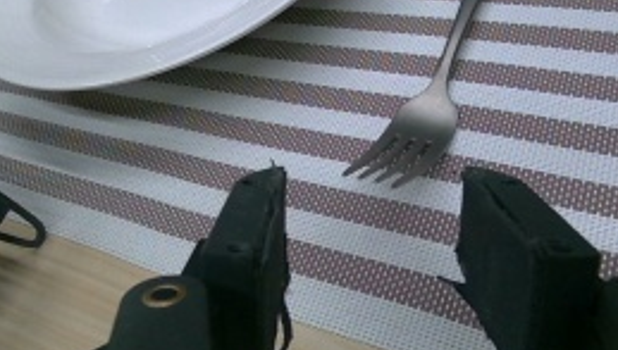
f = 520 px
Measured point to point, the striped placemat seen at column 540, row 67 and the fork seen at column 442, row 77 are 4cm apart.
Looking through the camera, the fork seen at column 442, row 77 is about 19cm away.
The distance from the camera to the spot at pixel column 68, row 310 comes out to 19cm.
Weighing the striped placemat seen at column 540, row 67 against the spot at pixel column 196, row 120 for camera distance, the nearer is the striped placemat seen at column 540, row 67.
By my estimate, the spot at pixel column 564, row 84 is 18cm from the camera.
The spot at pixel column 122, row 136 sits 23cm from the camera.
